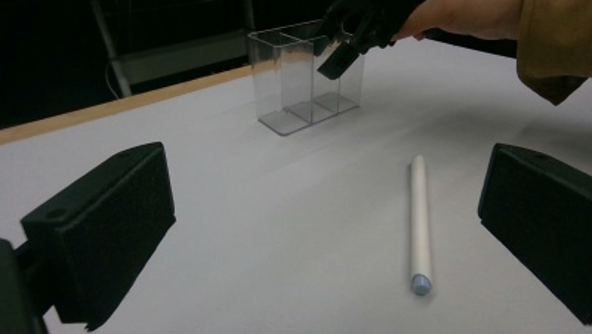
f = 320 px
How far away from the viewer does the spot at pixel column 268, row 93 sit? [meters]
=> 0.366 meters.
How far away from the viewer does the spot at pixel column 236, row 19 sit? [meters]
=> 2.144 meters.
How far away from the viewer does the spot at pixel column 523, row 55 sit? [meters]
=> 0.309 meters.
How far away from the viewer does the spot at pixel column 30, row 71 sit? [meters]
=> 1.577 meters.
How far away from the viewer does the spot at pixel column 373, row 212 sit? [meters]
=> 0.268 meters.
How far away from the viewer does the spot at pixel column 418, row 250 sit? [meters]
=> 0.221 meters.
